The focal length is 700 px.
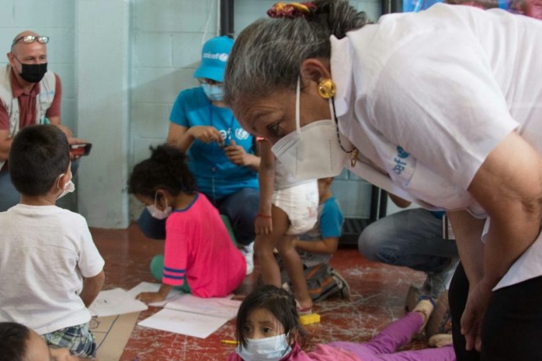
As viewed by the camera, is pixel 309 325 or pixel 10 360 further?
pixel 309 325

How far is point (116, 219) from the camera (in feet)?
14.9

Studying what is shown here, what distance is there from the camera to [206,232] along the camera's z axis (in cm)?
320

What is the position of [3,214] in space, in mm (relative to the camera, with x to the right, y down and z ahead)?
(-816, 104, 2090)

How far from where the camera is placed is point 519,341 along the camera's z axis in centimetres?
119

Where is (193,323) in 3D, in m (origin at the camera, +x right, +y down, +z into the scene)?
(-0.32, 0.59, 2.83)

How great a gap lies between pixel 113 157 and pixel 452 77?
145 inches

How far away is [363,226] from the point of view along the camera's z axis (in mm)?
4393

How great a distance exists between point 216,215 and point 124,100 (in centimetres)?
152

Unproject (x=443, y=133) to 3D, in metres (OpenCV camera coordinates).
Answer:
(0.25, -0.07, 1.05)

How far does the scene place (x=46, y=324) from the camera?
6.83ft

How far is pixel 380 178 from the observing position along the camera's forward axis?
1348 mm

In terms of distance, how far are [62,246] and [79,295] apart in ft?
1.05

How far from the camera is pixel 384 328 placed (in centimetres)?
284

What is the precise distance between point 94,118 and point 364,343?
2.63m

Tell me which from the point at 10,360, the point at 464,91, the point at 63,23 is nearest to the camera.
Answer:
the point at 464,91

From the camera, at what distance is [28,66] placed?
362cm

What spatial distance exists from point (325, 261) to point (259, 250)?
1.18 ft

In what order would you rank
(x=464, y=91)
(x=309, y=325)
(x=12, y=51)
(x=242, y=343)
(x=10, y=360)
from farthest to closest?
(x=12, y=51) > (x=309, y=325) > (x=242, y=343) > (x=10, y=360) > (x=464, y=91)

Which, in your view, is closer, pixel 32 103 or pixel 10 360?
pixel 10 360

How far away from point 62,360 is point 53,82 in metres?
2.78

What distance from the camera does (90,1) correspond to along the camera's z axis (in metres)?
4.40

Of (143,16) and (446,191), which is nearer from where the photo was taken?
(446,191)
